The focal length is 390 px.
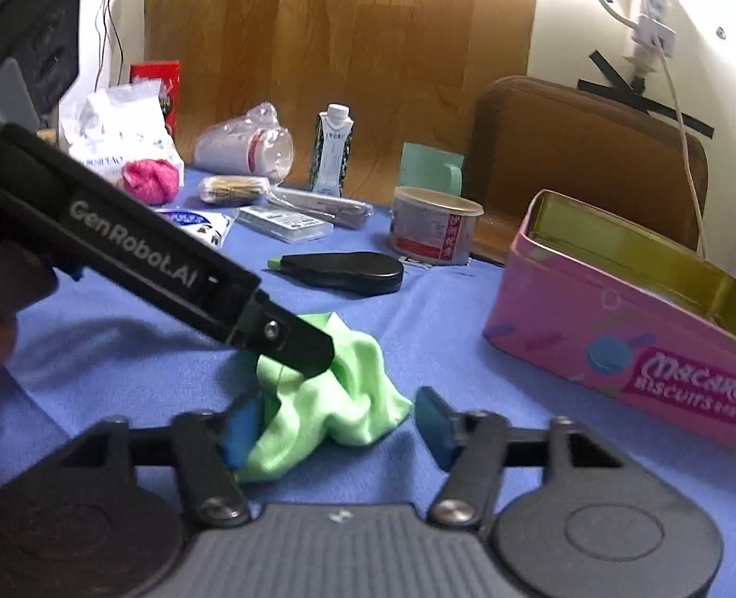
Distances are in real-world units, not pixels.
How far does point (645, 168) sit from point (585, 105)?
0.117 m

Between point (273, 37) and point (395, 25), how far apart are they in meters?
0.214

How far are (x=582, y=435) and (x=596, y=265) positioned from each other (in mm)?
426

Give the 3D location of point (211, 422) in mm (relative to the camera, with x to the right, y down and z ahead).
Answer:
(-37, 30, 86)

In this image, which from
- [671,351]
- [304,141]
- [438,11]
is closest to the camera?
[671,351]

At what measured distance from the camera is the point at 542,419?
18.2 cm

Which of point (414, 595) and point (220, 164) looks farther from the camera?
point (220, 164)

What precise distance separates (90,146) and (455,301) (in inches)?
17.05

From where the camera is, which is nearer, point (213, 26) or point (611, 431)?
point (611, 431)

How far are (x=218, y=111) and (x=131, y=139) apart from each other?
0.964 ft

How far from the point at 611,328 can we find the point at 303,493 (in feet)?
0.590

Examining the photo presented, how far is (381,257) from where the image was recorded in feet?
0.950

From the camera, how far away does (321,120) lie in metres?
0.475

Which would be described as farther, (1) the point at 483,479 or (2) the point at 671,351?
(2) the point at 671,351

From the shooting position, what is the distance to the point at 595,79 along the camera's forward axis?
416mm

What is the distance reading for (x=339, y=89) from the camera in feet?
1.818

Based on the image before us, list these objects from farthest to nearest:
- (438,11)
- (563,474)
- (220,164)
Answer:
(220,164) > (438,11) > (563,474)

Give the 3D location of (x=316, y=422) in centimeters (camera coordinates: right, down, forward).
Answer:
(-1.7, 4.2, 12.8)

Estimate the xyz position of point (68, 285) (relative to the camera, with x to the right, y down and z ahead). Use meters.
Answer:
(-0.203, -0.010, 0.212)

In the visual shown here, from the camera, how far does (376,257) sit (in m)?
0.289

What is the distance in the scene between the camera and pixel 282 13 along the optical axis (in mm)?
522

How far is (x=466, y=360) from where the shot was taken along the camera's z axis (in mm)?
216

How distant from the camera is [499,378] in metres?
0.207
